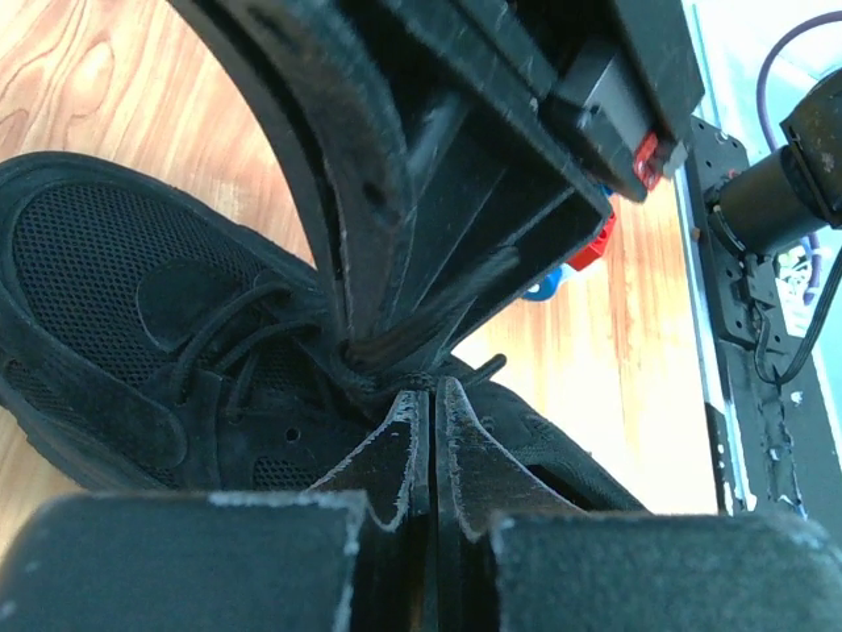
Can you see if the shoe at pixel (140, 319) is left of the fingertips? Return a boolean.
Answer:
true
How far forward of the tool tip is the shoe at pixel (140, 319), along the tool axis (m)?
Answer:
roughly 0.015 m
